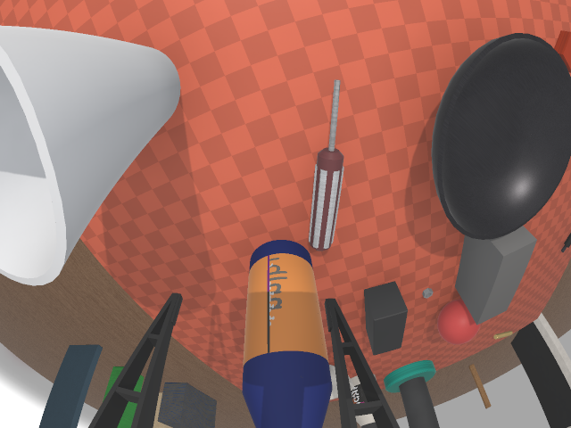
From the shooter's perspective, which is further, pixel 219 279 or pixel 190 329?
pixel 190 329

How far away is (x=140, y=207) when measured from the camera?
17.2 centimetres

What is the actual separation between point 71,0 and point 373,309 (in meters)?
0.32

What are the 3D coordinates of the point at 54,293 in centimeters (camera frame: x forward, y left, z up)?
(114.0, 137.4, -47.6)

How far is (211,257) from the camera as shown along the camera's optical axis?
19.9 cm

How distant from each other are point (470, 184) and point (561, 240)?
0.821 ft

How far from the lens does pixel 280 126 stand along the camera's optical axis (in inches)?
5.83

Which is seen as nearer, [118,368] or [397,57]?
[397,57]

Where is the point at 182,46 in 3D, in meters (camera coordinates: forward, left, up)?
(0.119, 0.056, 0.090)

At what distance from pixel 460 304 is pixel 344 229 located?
17.0cm

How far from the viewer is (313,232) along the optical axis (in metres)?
0.17

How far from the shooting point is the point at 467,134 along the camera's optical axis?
148 mm

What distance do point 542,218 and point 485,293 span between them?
130 mm

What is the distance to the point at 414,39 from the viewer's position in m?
0.12

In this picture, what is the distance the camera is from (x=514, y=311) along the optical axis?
30.4 centimetres

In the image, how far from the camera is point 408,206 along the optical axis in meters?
0.18

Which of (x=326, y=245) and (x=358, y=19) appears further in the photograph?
(x=326, y=245)
